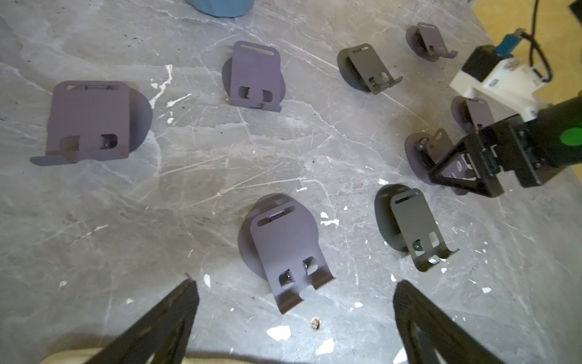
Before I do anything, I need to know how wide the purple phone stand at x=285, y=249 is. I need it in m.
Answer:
It's about 0.082 metres across.
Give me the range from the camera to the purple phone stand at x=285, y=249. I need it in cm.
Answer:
It's 19.6 centimetres away.
